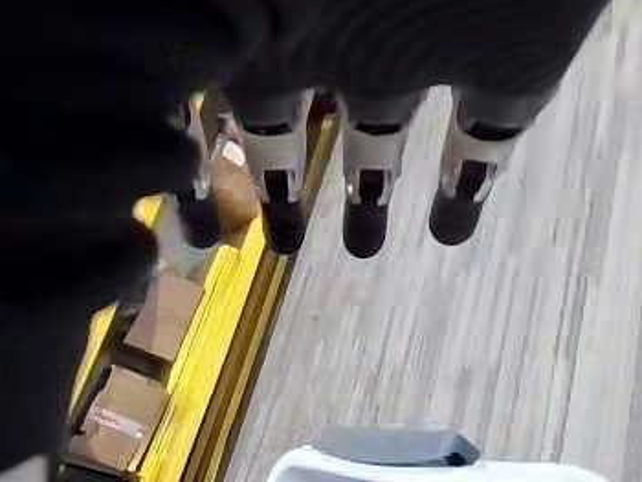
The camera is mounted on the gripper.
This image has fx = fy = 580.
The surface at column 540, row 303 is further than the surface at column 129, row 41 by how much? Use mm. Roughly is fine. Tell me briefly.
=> My estimate is 951 mm.
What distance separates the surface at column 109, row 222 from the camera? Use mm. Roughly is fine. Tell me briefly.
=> I'd estimate 74 mm.
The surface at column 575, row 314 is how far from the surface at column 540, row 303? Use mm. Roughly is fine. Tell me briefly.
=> Around 79 mm, point to point.
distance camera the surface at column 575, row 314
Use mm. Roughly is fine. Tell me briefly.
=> Approximately 941 mm.
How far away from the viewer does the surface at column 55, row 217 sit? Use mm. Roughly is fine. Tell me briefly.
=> Looks like 67 mm.
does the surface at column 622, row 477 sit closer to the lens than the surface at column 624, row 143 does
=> yes
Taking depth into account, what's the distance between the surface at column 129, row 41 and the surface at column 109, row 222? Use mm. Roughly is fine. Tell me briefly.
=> It's about 22 mm.
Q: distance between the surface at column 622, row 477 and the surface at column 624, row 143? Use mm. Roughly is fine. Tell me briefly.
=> Best guess: 557 mm.
